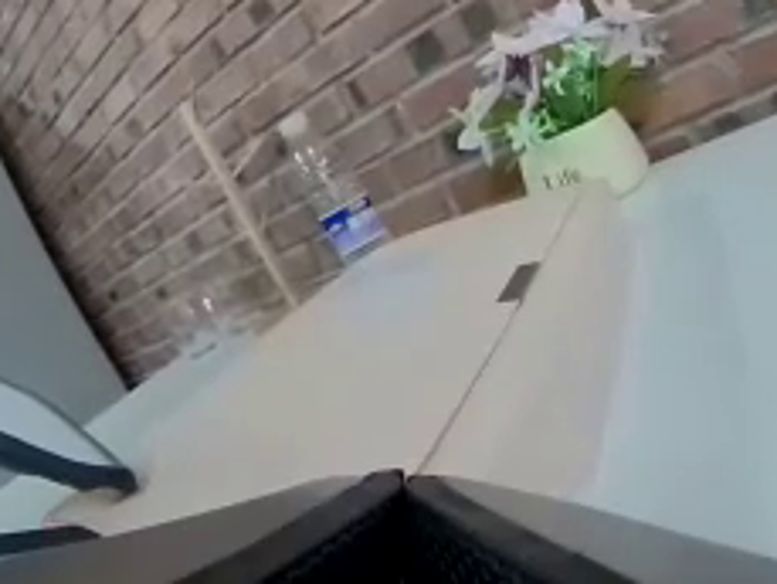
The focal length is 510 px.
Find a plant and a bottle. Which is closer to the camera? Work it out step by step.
Plant: at (581, 56), depth ≈ 43.1 cm
Bottle: at (330, 191), depth ≈ 55.0 cm
Compare the depths: 43.1 < 55.0
Answer: plant
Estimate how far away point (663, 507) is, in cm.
16.0
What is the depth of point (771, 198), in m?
0.317
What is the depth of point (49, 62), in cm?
91.6
